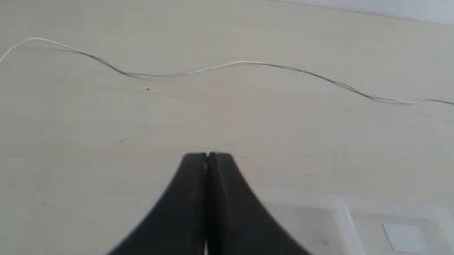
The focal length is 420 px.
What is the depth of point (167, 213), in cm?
8.4
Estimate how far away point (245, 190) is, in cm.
9.4
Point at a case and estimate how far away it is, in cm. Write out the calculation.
Location: (399, 245)
Opposite edges: (386, 236), (423, 239)
Size in the image = √((423 − 386)² + (239 − 236)²) = 37 px
Actual size ≈ 3.1 cm
Depth = focal length × actual size / size in the image = 420 × 3.1 / 37 = 35.2 cm
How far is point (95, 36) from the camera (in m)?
0.512
